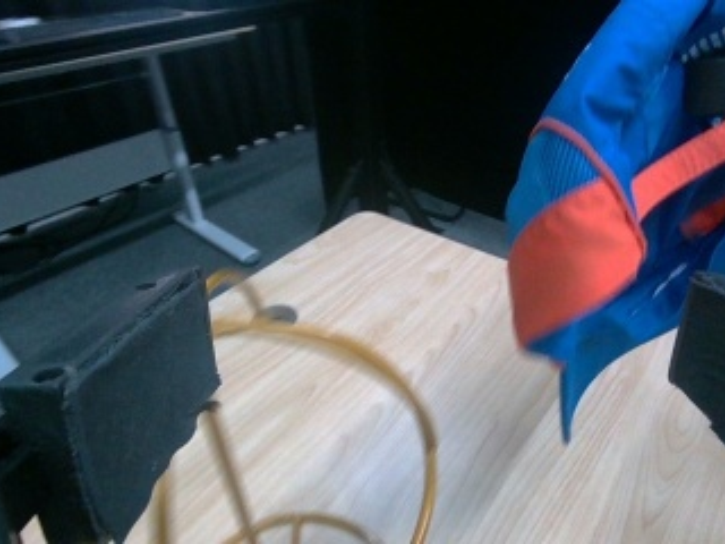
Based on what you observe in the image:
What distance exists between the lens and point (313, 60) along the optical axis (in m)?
1.460

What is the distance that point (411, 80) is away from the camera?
1640 mm

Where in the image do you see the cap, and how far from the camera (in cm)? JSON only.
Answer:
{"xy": [619, 214], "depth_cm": 15.9}

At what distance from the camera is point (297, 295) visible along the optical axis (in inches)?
22.95

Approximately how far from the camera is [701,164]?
192 millimetres

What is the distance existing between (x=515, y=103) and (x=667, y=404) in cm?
122.9

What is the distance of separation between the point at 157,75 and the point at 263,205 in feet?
2.096

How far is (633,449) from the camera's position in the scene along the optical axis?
0.385 m

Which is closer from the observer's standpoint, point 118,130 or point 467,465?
point 467,465

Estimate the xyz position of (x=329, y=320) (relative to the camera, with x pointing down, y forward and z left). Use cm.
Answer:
(5.3, 54.4, 3.5)

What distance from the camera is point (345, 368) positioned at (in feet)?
1.586

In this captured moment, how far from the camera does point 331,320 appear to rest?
0.543 meters

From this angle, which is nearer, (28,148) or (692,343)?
(692,343)

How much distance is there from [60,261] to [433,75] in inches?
57.54

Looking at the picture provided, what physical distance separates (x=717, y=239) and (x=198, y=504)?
38.8 centimetres

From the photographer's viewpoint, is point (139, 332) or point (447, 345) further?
point (447, 345)

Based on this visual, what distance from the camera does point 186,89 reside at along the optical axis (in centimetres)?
225.1

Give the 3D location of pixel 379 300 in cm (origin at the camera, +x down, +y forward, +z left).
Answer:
(3.3, 56.8, -2.0)
